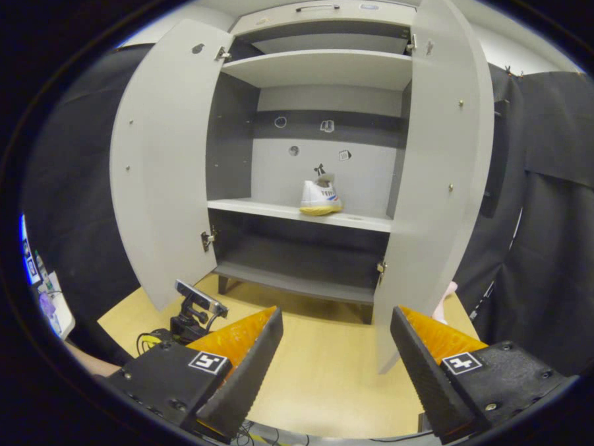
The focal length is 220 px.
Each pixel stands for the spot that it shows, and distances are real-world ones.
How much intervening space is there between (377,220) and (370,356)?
1.257 feet

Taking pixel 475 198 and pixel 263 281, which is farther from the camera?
pixel 263 281

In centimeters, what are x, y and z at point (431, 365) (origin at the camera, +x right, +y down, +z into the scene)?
(5.6, 7.3, 5.8)

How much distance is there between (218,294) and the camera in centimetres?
62.5

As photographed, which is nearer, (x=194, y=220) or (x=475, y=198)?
(x=475, y=198)

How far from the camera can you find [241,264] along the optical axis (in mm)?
599

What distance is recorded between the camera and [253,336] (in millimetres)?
105

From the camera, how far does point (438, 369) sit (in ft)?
0.176

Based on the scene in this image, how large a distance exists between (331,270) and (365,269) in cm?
10.3

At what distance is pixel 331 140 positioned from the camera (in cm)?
62.8

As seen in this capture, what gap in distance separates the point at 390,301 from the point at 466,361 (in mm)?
301

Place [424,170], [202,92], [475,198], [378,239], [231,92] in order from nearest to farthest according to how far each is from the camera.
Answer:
[475,198] < [424,170] < [202,92] < [231,92] < [378,239]

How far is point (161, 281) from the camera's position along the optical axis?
383mm

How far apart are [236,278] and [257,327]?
0.462 meters

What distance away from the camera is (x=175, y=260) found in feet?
1.408

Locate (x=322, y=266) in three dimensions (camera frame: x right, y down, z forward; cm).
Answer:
(7.1, 14.4, 60.6)

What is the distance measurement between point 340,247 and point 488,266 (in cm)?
87.3

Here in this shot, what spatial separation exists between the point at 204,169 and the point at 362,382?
2.237 feet

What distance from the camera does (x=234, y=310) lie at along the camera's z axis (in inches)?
22.08

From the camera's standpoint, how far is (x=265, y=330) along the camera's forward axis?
115mm

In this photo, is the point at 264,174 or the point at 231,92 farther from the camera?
the point at 264,174

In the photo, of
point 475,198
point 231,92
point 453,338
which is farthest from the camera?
point 231,92

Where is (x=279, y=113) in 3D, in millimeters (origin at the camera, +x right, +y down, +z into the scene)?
(-79, -428, 641)
